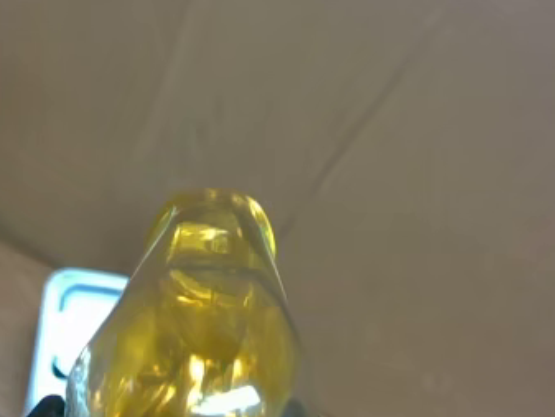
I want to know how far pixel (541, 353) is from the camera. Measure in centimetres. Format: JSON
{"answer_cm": 46.2}
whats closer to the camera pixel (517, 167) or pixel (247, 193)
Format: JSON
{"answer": "pixel (517, 167)"}
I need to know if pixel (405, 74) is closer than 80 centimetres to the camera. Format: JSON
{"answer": true}
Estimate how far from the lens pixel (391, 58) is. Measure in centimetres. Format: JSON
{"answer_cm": 35.1}
